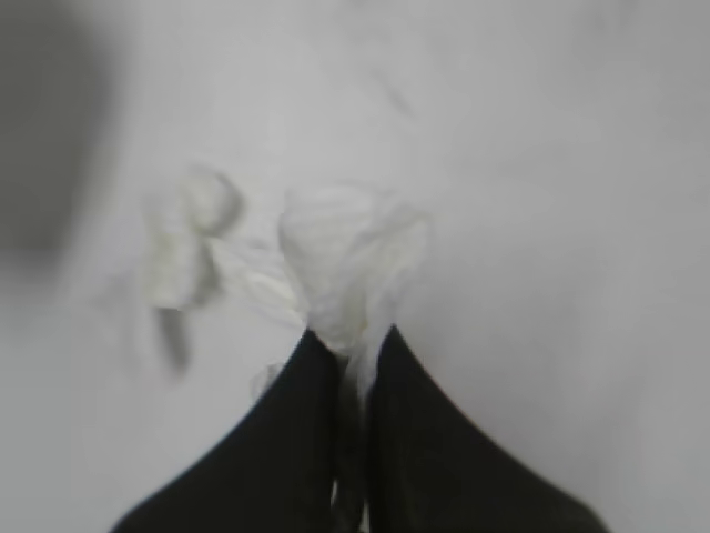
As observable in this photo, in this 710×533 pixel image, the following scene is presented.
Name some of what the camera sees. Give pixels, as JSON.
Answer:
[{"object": "held wad", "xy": [346, 261]}]

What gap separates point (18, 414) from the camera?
1.195 feet

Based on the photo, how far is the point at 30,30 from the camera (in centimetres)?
41.6

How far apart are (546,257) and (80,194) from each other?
12.26 inches

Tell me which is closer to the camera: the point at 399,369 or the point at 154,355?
the point at 399,369

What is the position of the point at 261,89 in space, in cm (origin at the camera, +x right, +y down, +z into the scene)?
(-6.5, -10.5, 36.6)

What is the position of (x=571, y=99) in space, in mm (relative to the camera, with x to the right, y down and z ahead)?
(127, -87, 326)

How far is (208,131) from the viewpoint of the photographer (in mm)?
369

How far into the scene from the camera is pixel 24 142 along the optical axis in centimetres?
39.7

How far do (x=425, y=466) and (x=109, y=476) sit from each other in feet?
1.123

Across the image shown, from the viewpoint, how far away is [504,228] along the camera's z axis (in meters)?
0.320

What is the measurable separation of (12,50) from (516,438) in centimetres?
44.6

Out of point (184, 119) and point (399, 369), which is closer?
point (399, 369)

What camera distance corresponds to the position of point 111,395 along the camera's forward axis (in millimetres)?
352

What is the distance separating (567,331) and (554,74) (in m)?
0.153

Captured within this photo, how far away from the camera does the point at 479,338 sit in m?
0.313

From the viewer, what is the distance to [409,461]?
68 millimetres
